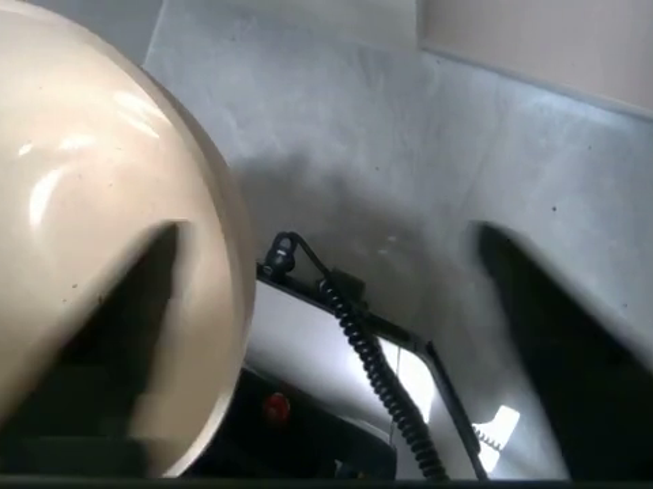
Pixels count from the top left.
Can you tell how far the spot at (622, 181) is from the camera?
(A) 60.7 centimeters
(B) 40.0 centimeters
Answer: (A) 60.7 centimeters
In this image, is the spot at (170, 67) over 38 centimeters away from the camera?
(A) No
(B) Yes
Answer: (B) Yes
At what distance from the camera does the spot at (525, 152) appear?
(A) 63.0 centimeters
(B) 107.0 centimeters
Answer: (A) 63.0 centimeters
The spot at (460, 462) — depth?
(A) 87.9 centimeters
(B) 44.7 centimeters
Answer: (B) 44.7 centimeters
Tell me the distance between the camera and the spot at (627, 59).
(A) 47.7 centimeters
(B) 30.6 centimeters
(C) 19.6 centimeters
Answer: (A) 47.7 centimeters
Find the depth of the spot at (427, 440).
(A) 66.5 centimeters
(B) 28.6 centimeters
(C) 43.6 centimeters
Answer: (C) 43.6 centimeters
